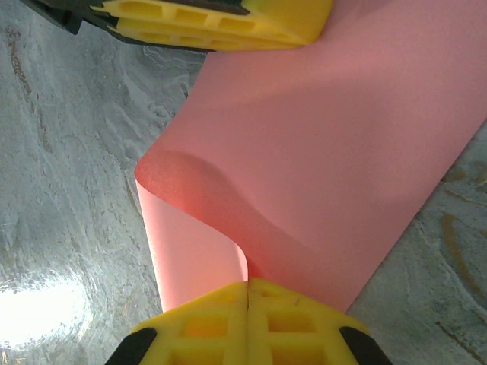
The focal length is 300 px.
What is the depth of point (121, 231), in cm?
15.1
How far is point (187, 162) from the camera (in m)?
0.128
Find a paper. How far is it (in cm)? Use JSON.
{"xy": [327, 145], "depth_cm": 9.8}
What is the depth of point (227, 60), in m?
0.119
